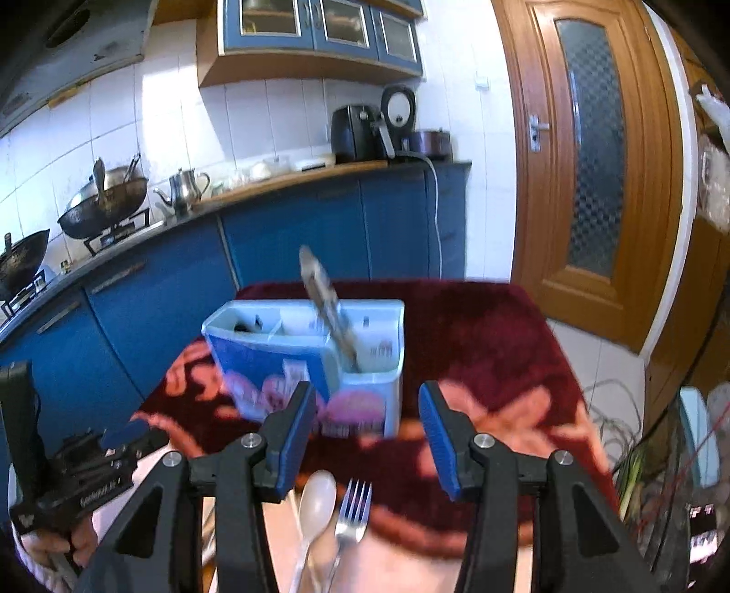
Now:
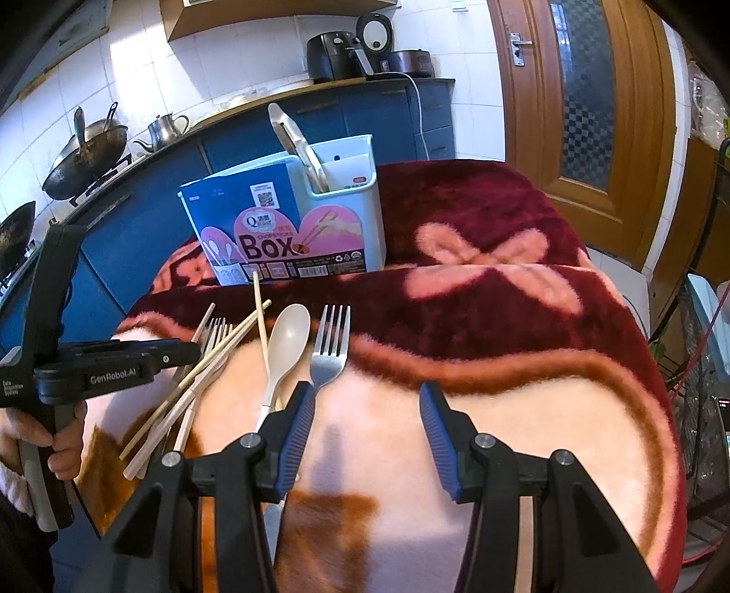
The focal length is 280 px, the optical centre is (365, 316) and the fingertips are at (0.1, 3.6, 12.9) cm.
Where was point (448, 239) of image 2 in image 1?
[460, 399]
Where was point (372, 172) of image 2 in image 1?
[399, 347]
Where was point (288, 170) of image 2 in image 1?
[321, 360]
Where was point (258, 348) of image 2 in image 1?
[288, 507]
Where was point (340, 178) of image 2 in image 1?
[366, 342]
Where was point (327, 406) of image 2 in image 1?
[350, 565]
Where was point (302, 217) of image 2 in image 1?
[331, 394]
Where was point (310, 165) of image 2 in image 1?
[338, 327]
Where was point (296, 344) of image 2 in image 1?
[324, 513]
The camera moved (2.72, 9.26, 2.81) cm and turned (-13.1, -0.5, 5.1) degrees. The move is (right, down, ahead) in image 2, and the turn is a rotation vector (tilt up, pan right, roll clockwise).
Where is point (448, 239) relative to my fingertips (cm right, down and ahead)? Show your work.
In image 1: (460, 399)
Lens distortion: too large to triangulate
Estimated depth ≈ 26.7 cm
Right of the camera ≈ 8.3 cm
Down from the camera ≈ -7.8 cm
Offset = (right, down, depth) − fingertips = (8.3, -7.8, 26.7) − (0.1, 3.6, 12.9) = (8.2, -11.4, 13.8) cm
Is that point where the fingertips would close? no
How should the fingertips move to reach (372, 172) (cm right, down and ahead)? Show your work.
In image 1: (399, 347)
Lens distortion: too large to triangulate
Estimated depth ≈ 22.0 cm
Right of the camera ≈ 0.5 cm
Down from the camera ≈ -12.5 cm
Offset = (right, down, depth) − fingertips = (0.5, -12.5, 22.0) − (0.1, 3.6, 12.9) = (0.4, -16.1, 9.1) cm
Is that point where the fingertips would close? no
